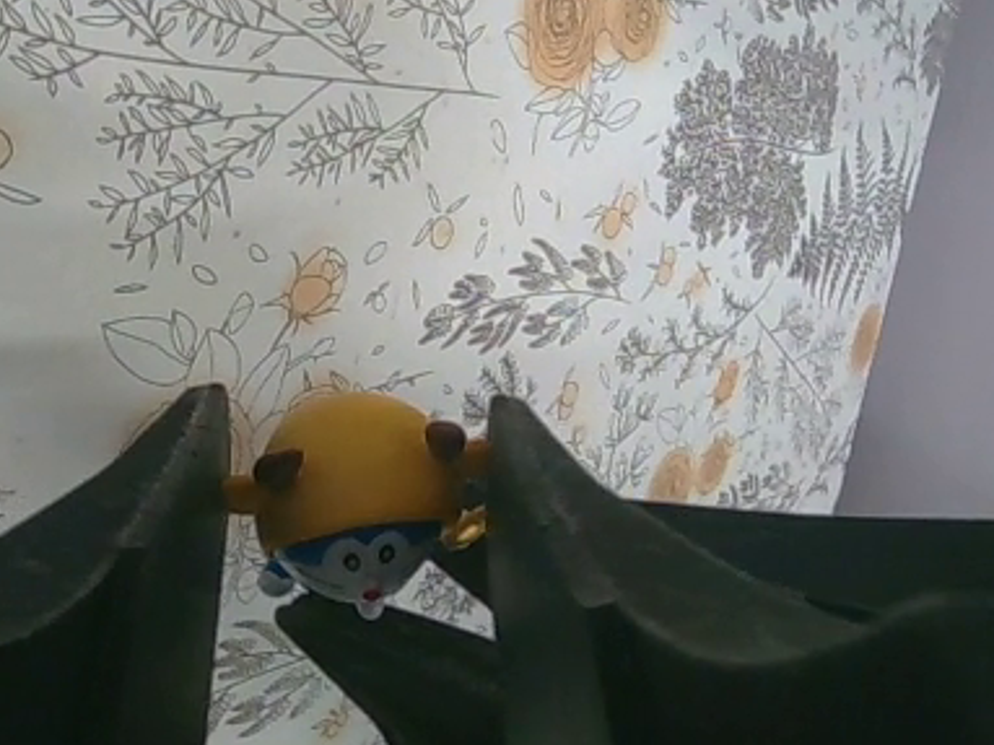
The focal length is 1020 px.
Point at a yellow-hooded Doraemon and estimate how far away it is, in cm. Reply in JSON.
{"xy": [359, 481], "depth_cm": 14.3}
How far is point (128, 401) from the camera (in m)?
0.219
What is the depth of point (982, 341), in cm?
58.2
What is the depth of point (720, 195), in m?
0.398
